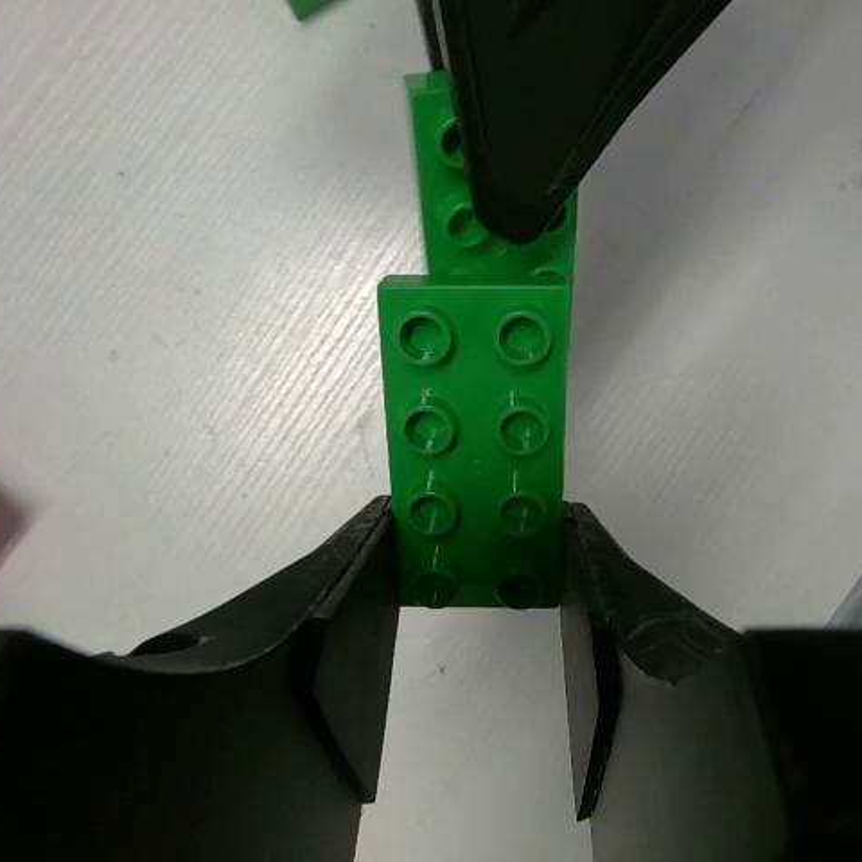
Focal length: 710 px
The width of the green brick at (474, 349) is 3.1 cm.
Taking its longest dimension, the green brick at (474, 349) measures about 6.0 cm.
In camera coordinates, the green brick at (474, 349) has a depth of 11.9 cm.
